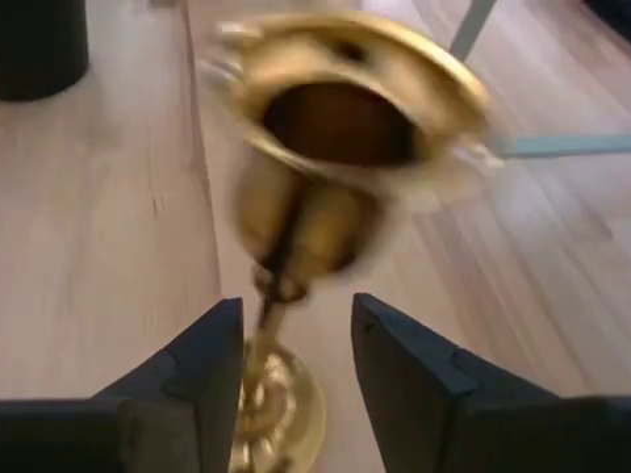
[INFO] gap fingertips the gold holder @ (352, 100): 5.6 centimetres
